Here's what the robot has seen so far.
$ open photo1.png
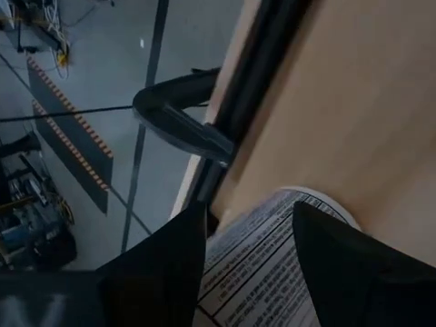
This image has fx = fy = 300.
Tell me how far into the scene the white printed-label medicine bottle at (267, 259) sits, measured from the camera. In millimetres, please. around 109 millimetres
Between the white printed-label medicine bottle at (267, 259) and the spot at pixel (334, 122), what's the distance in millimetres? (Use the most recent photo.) around 65 millimetres
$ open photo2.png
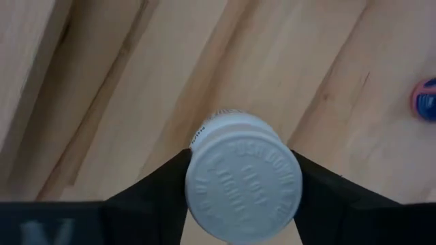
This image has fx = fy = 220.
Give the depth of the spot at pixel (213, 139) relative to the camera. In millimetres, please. around 82 millimetres
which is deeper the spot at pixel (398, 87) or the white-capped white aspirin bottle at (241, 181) the spot at pixel (398, 87)
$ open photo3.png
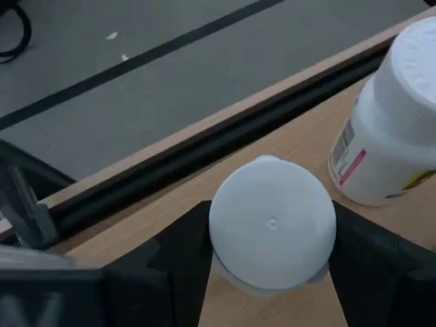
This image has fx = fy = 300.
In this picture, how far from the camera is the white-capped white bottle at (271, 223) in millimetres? around 84 millimetres
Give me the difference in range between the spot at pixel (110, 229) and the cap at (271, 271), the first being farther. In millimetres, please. around 100 millimetres
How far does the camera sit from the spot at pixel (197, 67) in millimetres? around 1349 millimetres
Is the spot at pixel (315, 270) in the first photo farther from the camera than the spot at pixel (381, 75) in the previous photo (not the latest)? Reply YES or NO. NO
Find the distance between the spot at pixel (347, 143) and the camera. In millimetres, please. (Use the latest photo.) around 138 millimetres
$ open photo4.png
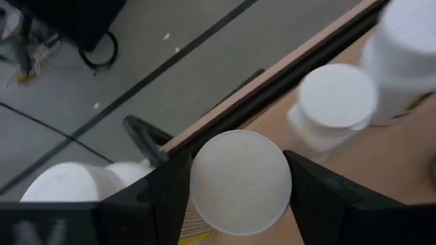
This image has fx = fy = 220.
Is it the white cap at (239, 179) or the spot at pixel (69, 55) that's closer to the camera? the white cap at (239, 179)
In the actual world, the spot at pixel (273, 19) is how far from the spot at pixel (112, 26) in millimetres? around 1329 millimetres
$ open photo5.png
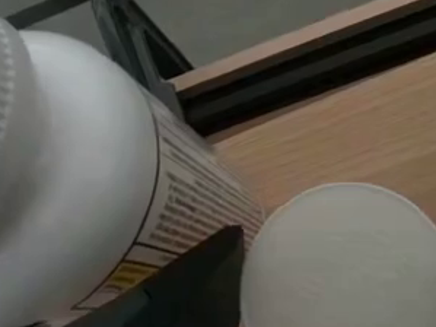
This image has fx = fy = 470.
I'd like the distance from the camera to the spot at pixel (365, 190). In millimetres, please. around 94 millimetres
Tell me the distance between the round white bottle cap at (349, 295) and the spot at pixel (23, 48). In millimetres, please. around 73 millimetres
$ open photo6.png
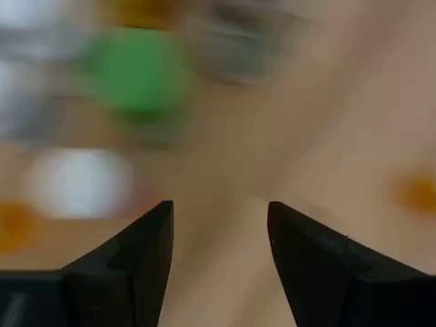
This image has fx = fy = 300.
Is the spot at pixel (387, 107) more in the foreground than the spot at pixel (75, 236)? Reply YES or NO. NO
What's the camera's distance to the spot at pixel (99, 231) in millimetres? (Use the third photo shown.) around 213 millimetres
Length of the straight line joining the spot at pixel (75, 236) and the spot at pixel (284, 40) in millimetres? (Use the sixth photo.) around 250 millimetres
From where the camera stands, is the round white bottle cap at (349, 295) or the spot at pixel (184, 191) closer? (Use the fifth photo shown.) the round white bottle cap at (349, 295)
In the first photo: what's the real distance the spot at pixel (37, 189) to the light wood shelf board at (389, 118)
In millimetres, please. around 4457 millimetres
